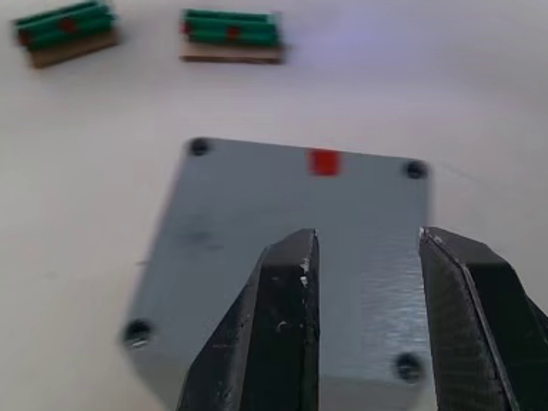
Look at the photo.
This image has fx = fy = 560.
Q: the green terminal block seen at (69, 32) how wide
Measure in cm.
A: 2.4 cm
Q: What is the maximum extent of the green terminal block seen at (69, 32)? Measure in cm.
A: 4.5 cm
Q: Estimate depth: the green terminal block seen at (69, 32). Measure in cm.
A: 26.6 cm
